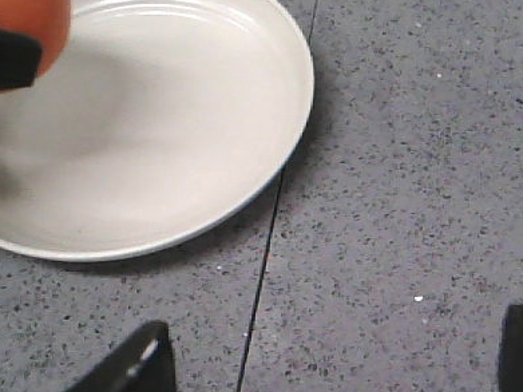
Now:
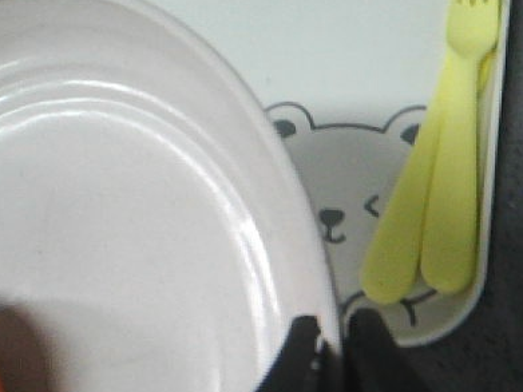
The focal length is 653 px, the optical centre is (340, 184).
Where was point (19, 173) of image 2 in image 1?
out of view
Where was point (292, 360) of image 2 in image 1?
on the gripper
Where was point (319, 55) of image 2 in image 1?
out of view
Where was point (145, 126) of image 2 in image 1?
out of view
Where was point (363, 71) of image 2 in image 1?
out of view
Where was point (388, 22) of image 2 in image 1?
out of view
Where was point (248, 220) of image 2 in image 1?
out of view
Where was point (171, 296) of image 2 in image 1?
out of view
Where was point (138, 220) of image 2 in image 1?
out of view
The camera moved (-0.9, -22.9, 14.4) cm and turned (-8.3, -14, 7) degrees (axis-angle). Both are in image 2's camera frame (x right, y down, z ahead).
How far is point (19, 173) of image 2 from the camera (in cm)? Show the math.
In image 1: out of view, so can't triangulate
Estimated depth ≈ 17.1 cm
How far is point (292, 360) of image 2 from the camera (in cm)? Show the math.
In image 1: it moves with the camera, so can't triangulate
Estimated depth ≈ 9.6 cm
